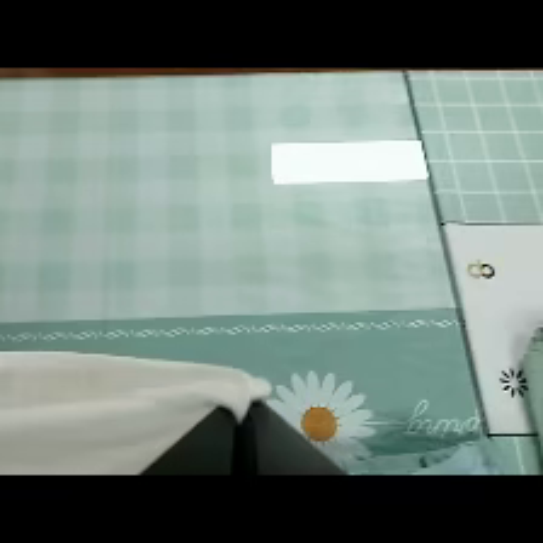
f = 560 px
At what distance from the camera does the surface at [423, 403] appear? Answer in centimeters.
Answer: 62.0
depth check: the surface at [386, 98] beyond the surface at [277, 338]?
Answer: Yes.
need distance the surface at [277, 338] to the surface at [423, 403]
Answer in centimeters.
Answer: 17.7
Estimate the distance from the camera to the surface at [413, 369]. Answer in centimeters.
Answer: 63.5
